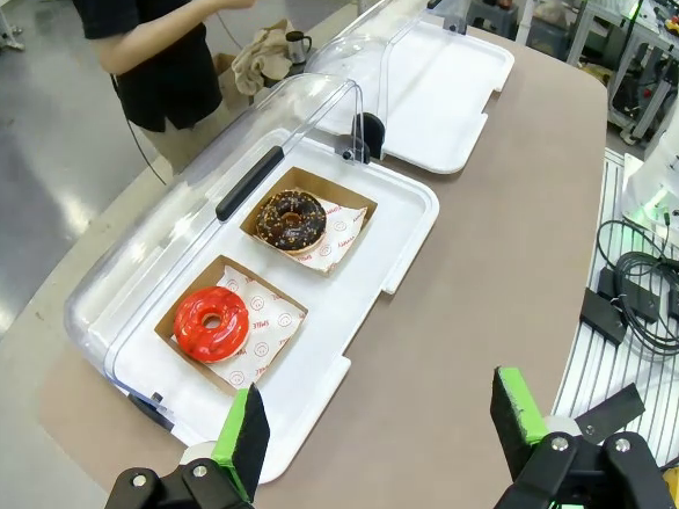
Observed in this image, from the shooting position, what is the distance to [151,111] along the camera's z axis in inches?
28.20

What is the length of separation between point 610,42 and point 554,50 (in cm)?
32.9

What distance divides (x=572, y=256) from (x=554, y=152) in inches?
10.52

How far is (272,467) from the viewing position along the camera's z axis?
1.326 feet

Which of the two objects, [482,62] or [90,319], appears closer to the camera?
[90,319]

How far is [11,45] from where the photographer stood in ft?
8.099

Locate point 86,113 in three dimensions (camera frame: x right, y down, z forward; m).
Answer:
(-1.457, -0.831, 2.035)

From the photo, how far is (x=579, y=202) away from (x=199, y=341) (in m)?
0.707

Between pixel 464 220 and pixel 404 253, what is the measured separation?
15.9 cm

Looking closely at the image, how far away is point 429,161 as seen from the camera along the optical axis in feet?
2.221

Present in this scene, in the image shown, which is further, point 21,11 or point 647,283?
point 21,11

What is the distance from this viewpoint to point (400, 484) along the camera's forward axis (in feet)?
1.370

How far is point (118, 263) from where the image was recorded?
0.506m

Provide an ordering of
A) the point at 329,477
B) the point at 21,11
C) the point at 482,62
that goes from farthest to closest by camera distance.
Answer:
the point at 21,11 → the point at 482,62 → the point at 329,477

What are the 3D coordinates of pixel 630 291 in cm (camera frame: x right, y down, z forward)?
(52.4, 6.2, 62.8)

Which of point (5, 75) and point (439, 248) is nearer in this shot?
point (439, 248)

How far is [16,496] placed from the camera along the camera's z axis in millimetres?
908

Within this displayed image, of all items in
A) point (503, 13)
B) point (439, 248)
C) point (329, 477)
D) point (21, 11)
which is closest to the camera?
point (329, 477)

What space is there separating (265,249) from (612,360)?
0.583 m

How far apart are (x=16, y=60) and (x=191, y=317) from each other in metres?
3.424

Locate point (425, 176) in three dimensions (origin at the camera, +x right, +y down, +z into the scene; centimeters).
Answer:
(14.5, -13.1, 69.0)

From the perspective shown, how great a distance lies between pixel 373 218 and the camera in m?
0.613

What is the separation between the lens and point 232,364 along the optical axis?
456mm
